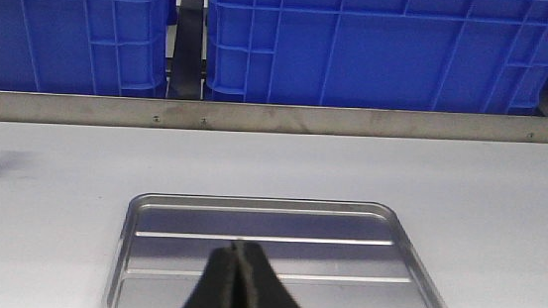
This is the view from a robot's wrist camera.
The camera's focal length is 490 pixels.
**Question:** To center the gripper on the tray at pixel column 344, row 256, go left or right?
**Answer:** right

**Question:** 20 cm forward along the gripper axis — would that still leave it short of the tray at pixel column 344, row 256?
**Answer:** yes

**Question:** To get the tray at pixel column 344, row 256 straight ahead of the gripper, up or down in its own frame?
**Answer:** down

